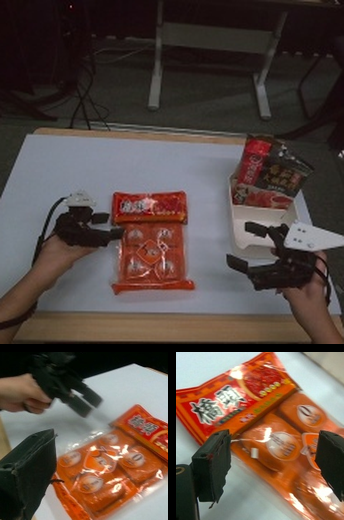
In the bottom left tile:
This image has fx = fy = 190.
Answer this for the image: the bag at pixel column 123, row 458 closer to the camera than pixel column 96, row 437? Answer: Yes
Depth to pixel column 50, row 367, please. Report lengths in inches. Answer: I'd say 13.5 in.
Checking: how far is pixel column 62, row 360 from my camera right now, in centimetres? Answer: 34.6 cm.
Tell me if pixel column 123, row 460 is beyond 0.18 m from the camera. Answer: Yes
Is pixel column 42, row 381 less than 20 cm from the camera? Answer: No
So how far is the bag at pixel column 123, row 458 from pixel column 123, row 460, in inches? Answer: Around 0.2 in.
